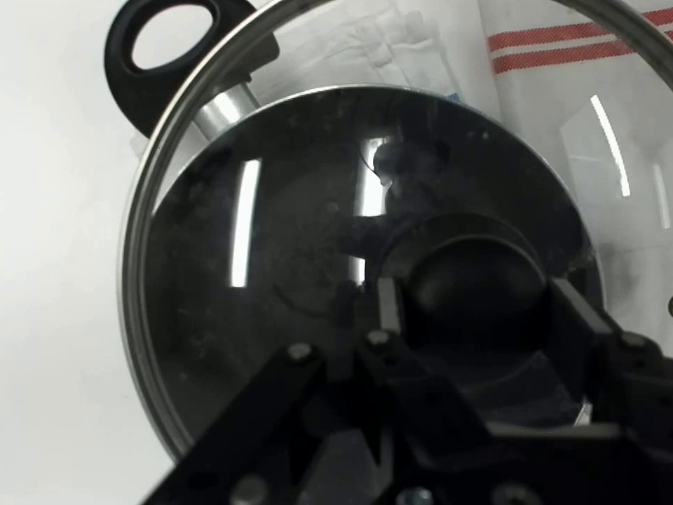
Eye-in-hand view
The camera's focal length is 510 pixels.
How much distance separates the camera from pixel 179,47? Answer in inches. 14.3in.
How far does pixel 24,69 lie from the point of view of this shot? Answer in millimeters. 374mm.
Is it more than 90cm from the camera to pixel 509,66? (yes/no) No.
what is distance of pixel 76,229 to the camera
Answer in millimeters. 386mm.
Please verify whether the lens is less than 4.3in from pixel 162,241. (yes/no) No.
